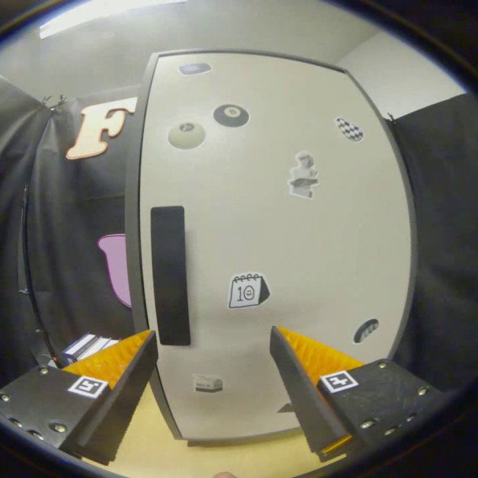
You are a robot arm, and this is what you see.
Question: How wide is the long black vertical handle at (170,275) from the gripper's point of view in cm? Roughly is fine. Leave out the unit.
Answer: 3

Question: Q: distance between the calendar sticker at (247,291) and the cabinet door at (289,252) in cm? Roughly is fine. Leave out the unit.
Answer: 6

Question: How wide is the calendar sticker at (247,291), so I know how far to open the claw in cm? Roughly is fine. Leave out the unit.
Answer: 4

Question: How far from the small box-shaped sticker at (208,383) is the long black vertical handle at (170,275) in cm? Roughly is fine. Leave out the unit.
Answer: 18

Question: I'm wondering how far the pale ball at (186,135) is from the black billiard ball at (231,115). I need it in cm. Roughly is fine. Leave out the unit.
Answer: 6

